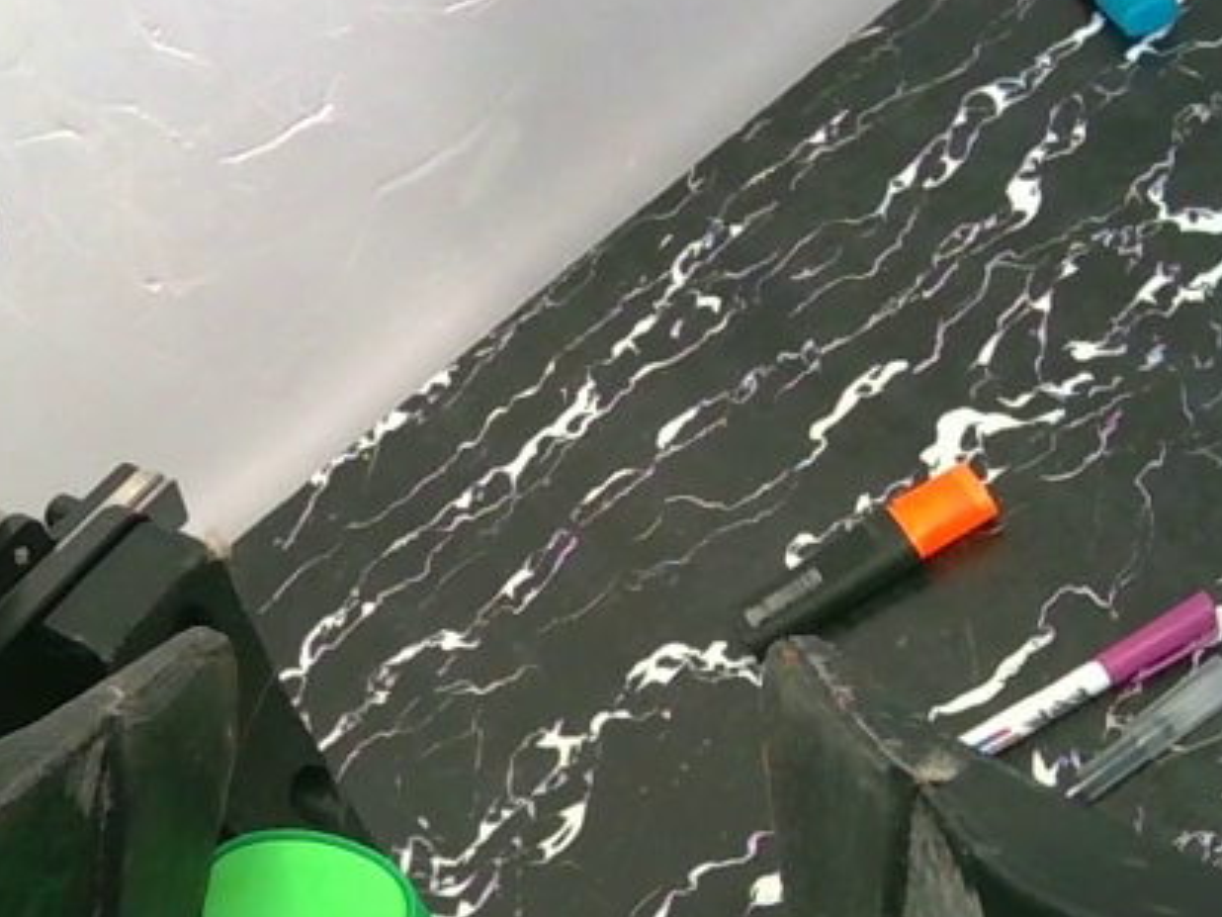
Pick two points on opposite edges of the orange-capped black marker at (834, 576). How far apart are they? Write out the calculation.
True size ≈ 10.7 cm
Edges: (739, 636), (983, 483)
Apparent size = √((983 − 739)² + (636 − 483)²) = 288 px
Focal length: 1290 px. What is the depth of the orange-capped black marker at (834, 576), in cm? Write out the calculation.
Distance from the camera = focal length × true size / apparent size = 1290 × 10.7 / 288 = 47.9 cm
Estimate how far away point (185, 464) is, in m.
0.682
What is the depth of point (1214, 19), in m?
0.592
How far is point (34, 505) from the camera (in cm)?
65.4
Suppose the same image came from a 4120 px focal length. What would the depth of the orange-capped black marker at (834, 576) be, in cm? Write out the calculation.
Distance from the camera = focal length × true size / apparent size = 4120 × 10.7 / 288 = 153.1 cm
